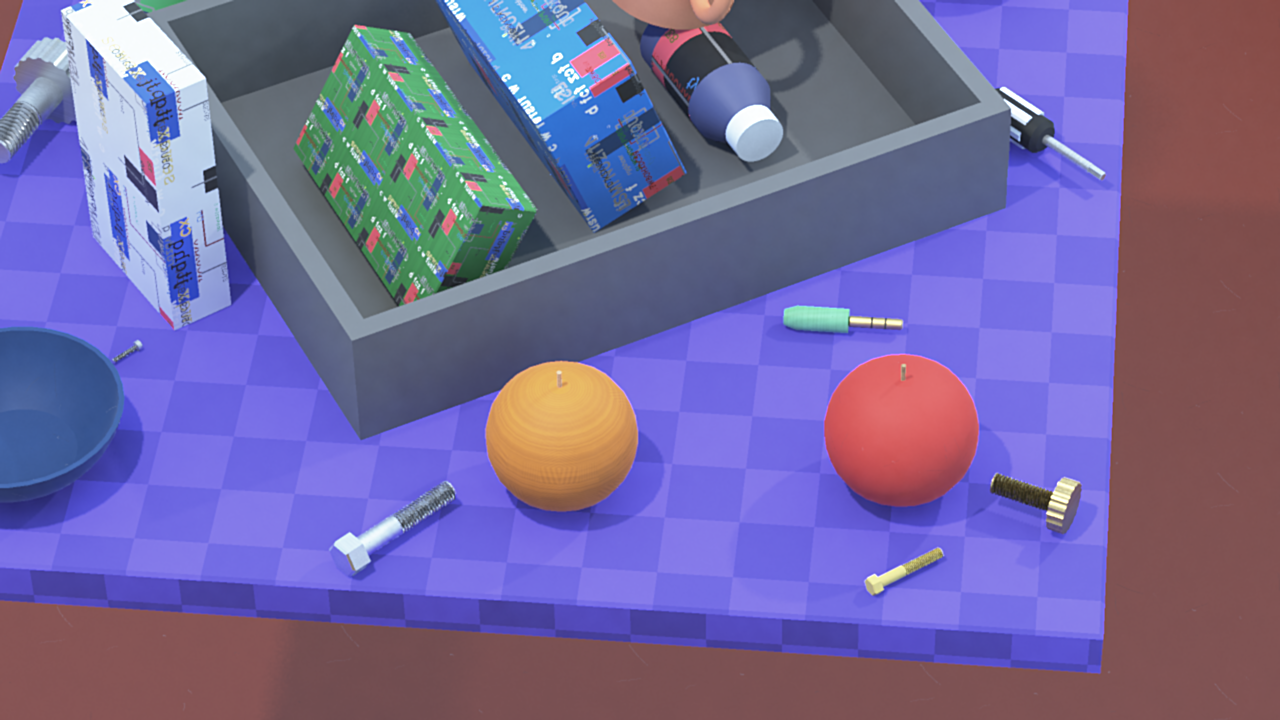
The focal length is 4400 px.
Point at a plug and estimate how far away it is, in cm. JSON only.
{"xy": [834, 320], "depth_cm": 241.5}
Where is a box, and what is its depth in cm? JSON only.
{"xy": [148, 158], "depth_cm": 235.0}
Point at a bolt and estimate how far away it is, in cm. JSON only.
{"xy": [901, 571], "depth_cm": 228.6}
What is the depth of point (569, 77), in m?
2.415
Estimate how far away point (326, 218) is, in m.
2.493
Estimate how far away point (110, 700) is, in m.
3.478
